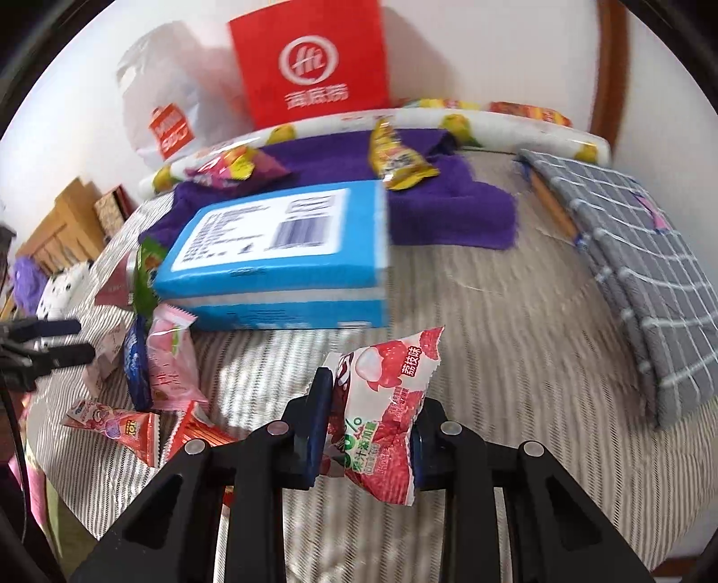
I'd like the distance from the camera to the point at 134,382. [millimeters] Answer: 132 millimeters.
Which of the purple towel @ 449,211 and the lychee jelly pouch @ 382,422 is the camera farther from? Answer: The purple towel.
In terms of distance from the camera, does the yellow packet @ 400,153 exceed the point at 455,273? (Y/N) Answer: Y.
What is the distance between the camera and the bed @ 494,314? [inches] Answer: 6.7 inches.
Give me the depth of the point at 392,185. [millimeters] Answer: 259 millimeters.
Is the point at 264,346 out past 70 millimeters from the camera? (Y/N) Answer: Y.
